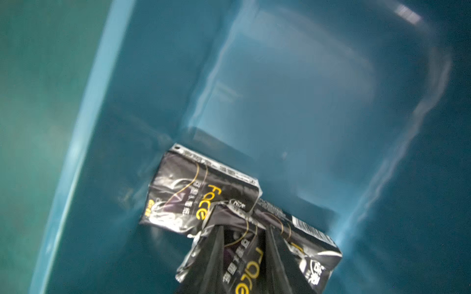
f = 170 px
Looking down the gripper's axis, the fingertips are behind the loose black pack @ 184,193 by 1.3cm.
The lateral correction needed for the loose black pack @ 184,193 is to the left.
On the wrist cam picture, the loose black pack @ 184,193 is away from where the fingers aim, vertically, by 2.0cm up.
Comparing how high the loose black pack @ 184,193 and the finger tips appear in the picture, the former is higher.
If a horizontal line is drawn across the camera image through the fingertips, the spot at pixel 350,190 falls above it.
